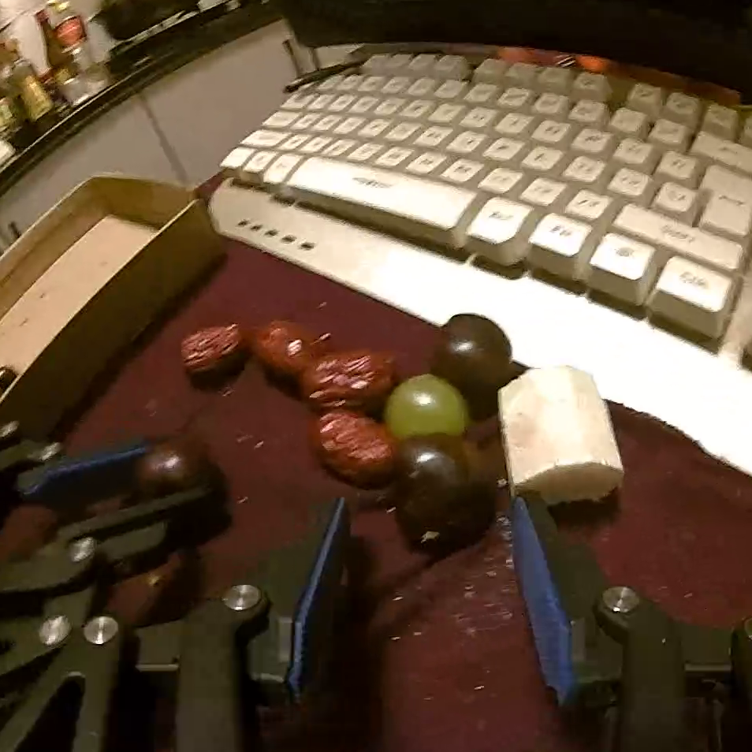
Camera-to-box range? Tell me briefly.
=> 257 mm from the camera.
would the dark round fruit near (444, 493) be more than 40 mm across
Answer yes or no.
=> No
